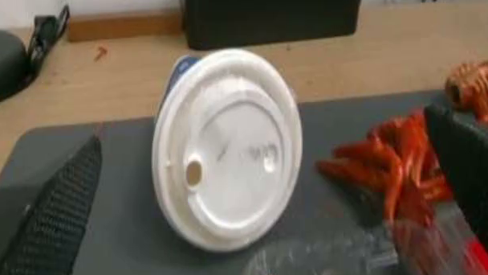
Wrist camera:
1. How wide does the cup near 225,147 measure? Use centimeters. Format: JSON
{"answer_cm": 8.7}
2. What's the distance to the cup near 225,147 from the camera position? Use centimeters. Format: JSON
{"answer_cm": 21.1}
